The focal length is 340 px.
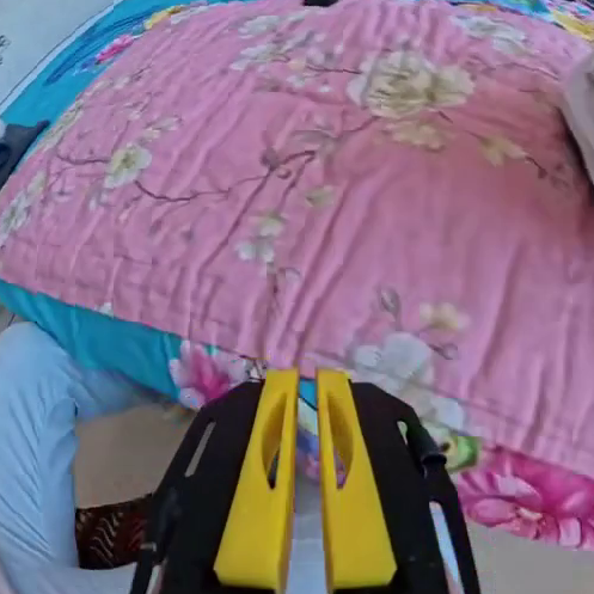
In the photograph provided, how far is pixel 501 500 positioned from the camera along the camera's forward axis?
240 mm

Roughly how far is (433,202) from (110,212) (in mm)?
433

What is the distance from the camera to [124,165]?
1.622ft

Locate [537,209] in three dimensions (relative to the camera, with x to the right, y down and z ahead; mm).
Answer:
(255, -107, 309)

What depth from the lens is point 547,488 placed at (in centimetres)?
22.1

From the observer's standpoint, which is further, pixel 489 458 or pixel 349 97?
pixel 349 97

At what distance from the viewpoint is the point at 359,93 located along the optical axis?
457 millimetres

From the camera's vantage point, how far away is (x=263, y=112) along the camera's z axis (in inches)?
18.51

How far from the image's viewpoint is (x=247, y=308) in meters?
0.342

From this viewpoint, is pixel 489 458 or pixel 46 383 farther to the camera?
pixel 46 383

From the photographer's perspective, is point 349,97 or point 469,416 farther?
point 349,97

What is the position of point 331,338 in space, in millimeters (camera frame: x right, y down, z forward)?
(32, 38, 306)

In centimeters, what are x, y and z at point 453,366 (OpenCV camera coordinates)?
(13.7, 5.6, 27.0)

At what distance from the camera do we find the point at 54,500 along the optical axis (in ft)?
1.147

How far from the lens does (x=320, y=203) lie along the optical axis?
14.67 inches

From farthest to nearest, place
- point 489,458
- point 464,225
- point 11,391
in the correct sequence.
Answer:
point 11,391
point 464,225
point 489,458

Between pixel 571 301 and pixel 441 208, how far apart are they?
16.2cm

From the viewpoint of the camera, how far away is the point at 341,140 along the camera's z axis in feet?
1.337

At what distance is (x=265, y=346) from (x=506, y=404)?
0.230m

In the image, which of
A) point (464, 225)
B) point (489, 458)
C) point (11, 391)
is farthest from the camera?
point (11, 391)

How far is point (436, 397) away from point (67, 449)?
54.9cm

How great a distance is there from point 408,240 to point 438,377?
0.452ft

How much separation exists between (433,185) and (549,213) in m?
0.132
